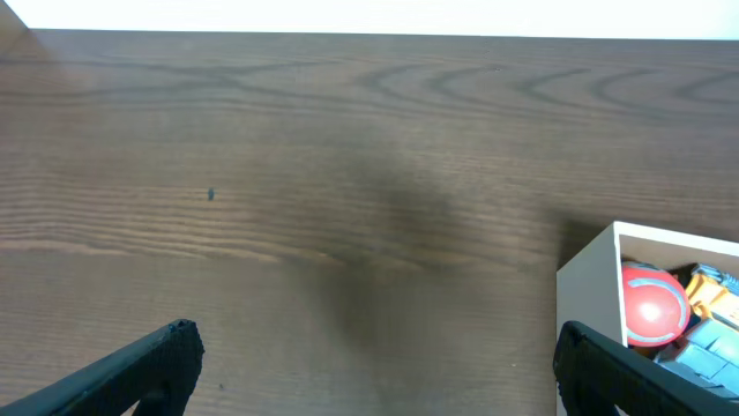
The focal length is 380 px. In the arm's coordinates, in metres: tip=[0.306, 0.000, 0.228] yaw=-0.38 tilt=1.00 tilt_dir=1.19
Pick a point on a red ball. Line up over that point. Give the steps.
Red ball: pixel (655, 298)
Going straight down, the gripper lands at: (371, 404)
Error right in the image ~ 0.187 m
Error up in the image ~ 0.057 m
Image right, in the arm's axes = (cos(yaw), sin(yaw)) = (cos(-0.38), sin(-0.38)) = (0.929, -0.371)
Image up, in the arm's axes = (-sin(yaw), cos(yaw)) = (0.371, 0.929)
Move = error right * image right + error up * image up = 0.187 * (0.929, -0.371) + 0.057 * (0.371, 0.929) = (0.195, -0.016) m
New position = tip + move = (0.306, 0.000) + (0.195, -0.016) = (0.501, -0.016) m
Distance to move = sqrt(0.195**2 + (-0.016)**2) = 0.196 m
Already lined up (within 0.02 m)? 0.196 >= 0.02, so no
